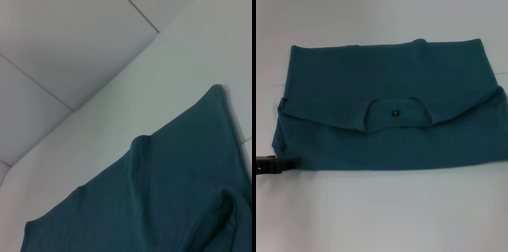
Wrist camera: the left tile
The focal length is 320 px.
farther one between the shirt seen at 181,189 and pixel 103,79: pixel 103,79
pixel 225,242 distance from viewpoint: 30.7 cm
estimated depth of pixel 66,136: 98.5 cm
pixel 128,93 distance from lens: 80.6 cm
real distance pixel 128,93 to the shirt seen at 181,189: 43.5 cm
